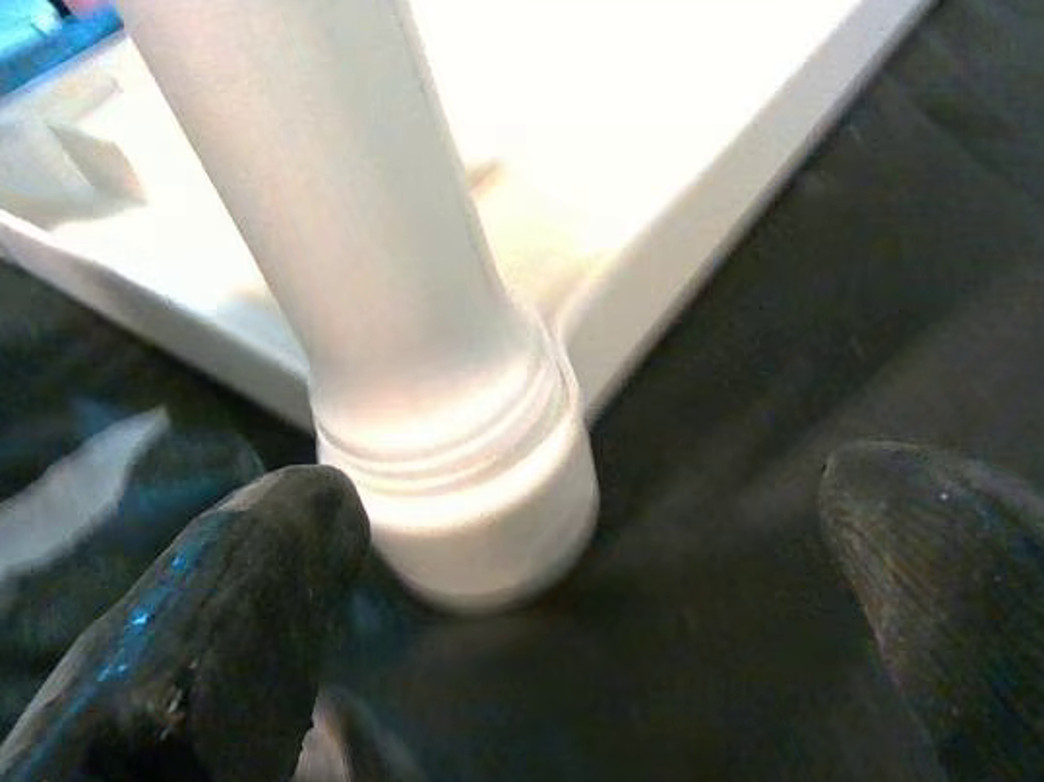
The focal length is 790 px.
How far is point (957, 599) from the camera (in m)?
0.075
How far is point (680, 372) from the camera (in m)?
0.179
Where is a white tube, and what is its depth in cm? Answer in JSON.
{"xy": [279, 45], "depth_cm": 9.6}
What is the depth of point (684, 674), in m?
0.130
